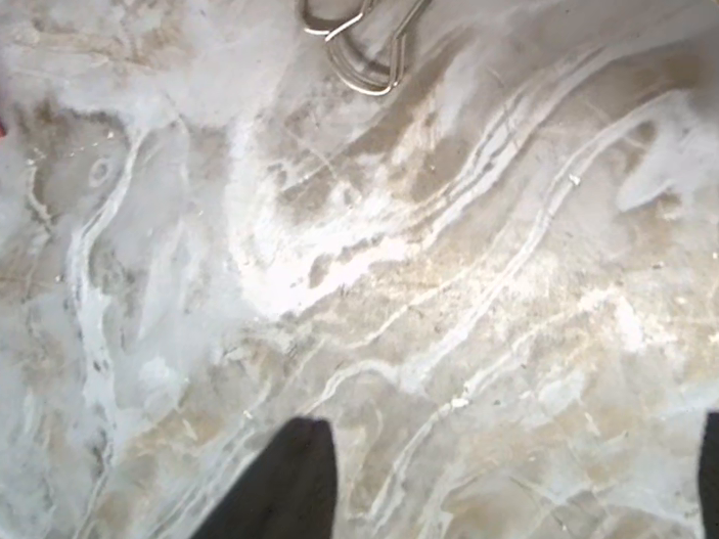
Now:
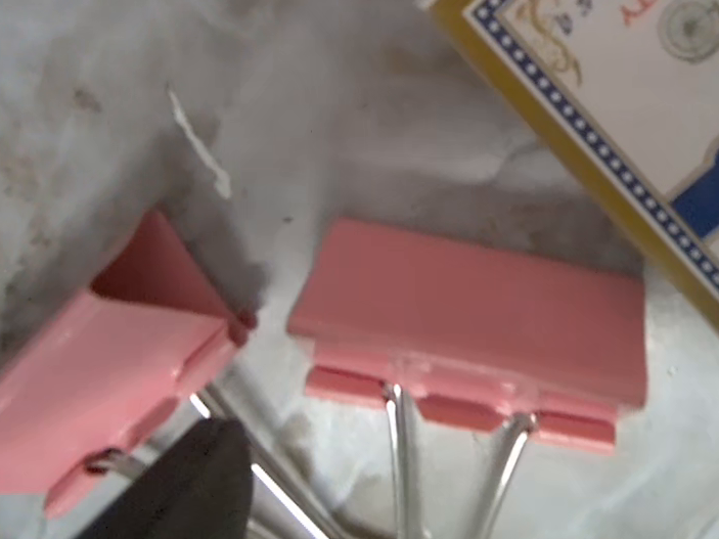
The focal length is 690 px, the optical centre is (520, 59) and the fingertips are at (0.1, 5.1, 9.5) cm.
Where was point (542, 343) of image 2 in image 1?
out of view
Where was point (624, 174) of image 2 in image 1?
out of view
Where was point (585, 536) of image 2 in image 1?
[505, 28]
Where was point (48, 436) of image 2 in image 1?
out of view
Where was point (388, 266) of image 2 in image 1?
out of view
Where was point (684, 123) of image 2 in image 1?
out of view
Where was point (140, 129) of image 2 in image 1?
out of view
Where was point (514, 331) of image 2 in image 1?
out of view
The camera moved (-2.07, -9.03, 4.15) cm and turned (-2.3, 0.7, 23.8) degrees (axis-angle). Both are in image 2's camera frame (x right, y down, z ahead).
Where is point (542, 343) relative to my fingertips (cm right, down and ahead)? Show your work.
Same point in image 1: out of view, so can't triangulate
Depth ≈ 9.6 cm
Right of the camera ≈ 0.3 cm
Down from the camera ≈ 3.7 cm
Offset = (right, down, depth) - fingertips = (0.3, 3.7, 9.6) - (0.1, 5.1, 9.5) = (0.2, -1.4, 0.1) cm
Would the fingertips close on that exact spot? maybe
